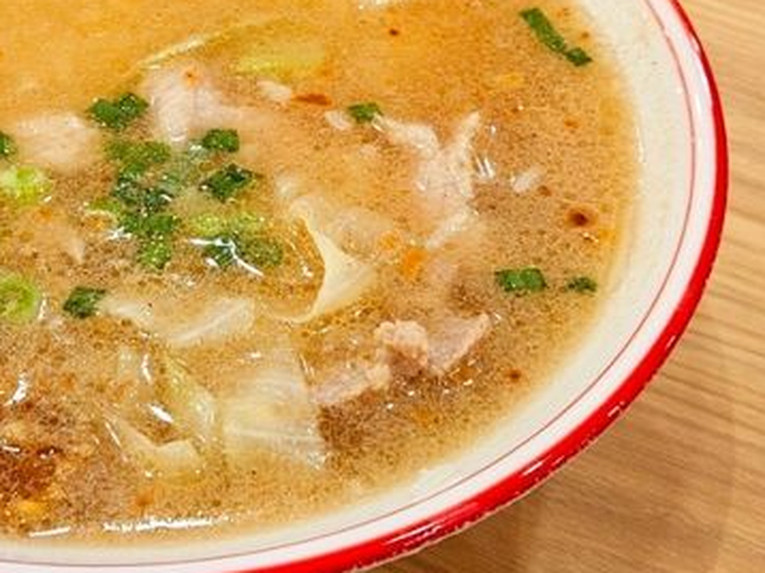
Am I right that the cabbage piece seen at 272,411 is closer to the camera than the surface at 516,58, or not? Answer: Yes
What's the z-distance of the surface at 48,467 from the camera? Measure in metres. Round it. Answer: 0.34 m
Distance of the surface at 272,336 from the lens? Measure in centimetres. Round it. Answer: 36 cm
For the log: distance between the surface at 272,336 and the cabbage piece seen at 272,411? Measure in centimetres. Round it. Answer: 2 cm
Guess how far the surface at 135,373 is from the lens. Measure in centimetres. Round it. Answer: 36 cm
